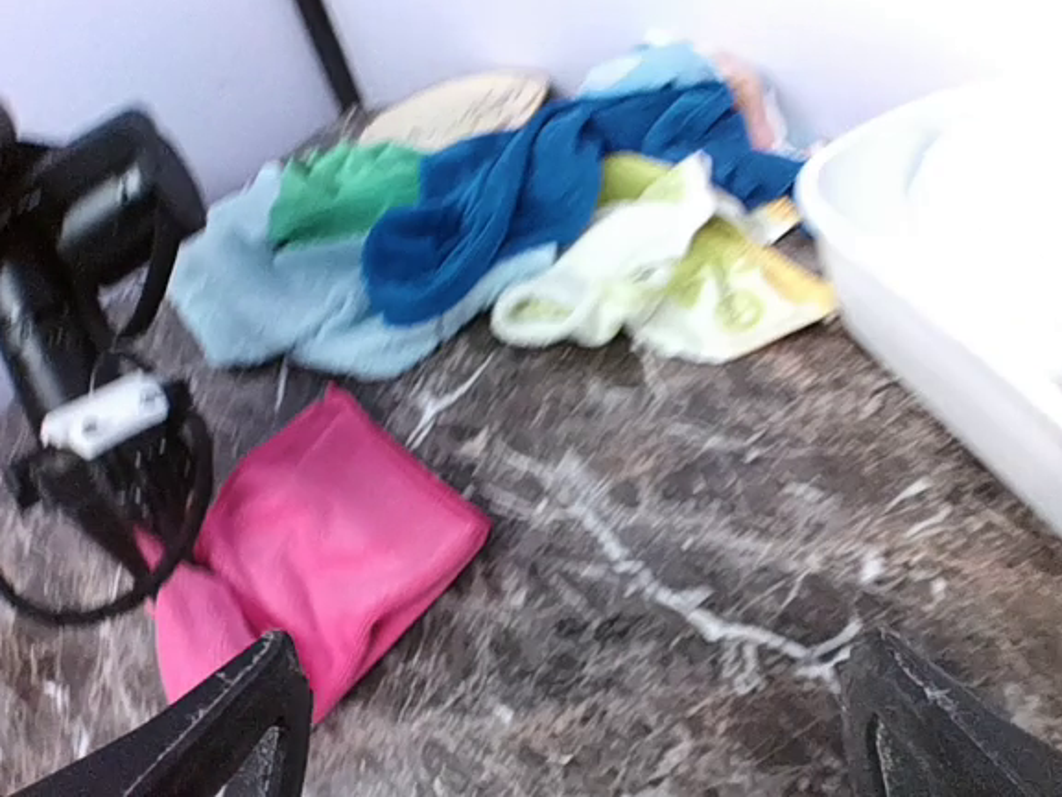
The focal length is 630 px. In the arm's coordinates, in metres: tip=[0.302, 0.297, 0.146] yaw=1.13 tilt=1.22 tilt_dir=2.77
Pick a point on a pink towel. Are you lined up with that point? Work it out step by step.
Pink towel: pixel (334, 537)
Going straight down, the gripper lands at: (649, 768)
Gap right in the image: about -0.139 m
Gap up in the image: about 0.102 m
Image right, in the arm's axes = (cos(yaw), sin(yaw)) = (cos(1.13), sin(1.13)) = (0.427, 0.904)
Image up, in the arm's axes = (-sin(yaw), cos(yaw)) = (-0.904, 0.427)
Move = gap right * image right + gap up * image up = -0.139 * (0.427, 0.904) + 0.102 * (-0.904, 0.427) = (-0.152, -0.082) m
Goal = tip + move = (0.302, 0.297) + (-0.152, -0.082) = (0.150, 0.215) m
Distance to move = sqrt((-0.152)^2 + (-0.082)^2) = 0.173 m
Lined up (within 0.02 m)? 0.173 >= 0.02, so no
